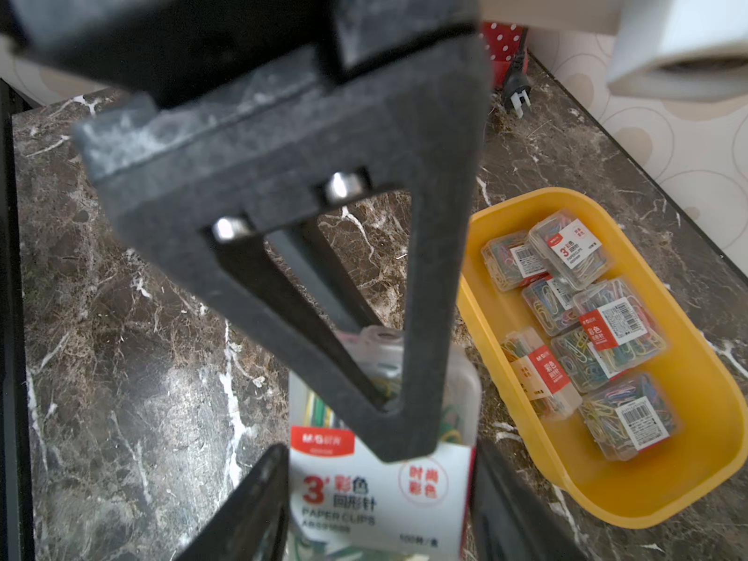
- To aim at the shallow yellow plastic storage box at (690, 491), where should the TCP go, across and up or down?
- 21.0 centimeters right / 12.8 centimeters down
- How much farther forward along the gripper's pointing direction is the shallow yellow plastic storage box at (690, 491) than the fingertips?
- ~6.9 centimeters
